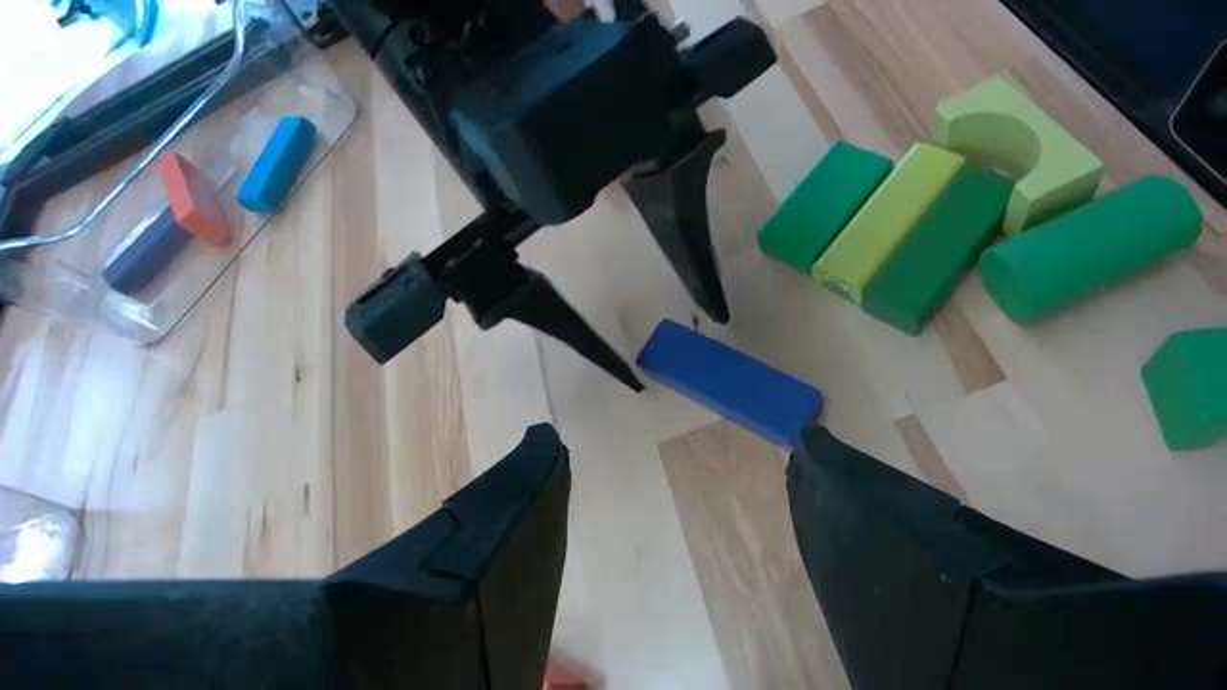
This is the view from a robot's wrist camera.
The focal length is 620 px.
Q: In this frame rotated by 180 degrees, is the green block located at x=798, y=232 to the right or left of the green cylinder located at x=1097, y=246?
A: right
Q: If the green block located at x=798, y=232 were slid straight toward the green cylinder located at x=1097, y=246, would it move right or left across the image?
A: right
